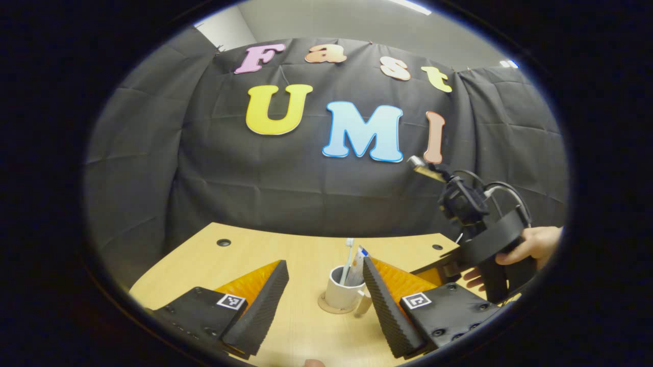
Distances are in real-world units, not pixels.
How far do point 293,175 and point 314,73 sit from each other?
2.314 feet

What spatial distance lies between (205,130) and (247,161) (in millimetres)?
376

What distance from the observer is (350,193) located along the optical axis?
2.636 feet

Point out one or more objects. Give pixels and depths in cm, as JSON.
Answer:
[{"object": "round coaster", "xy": [332, 306], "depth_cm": 29.9}]

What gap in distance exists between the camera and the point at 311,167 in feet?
2.59

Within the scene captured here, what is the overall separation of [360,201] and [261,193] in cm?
50.7

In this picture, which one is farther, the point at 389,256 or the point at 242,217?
the point at 242,217

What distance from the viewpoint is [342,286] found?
0.27m

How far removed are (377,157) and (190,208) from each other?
3.736 ft

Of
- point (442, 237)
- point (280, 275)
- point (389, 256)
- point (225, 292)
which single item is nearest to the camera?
point (225, 292)

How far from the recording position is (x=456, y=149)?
0.77m

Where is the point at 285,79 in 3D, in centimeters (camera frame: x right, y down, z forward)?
(-23.1, -71.8, 74.1)

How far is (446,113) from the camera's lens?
744 mm

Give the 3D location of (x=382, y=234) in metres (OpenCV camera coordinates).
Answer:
(0.321, 0.299, 0.826)

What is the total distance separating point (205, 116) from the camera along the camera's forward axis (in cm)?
70.0

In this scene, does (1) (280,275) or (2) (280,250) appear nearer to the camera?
(1) (280,275)

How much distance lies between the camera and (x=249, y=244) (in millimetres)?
555

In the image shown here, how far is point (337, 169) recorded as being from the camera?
794 millimetres
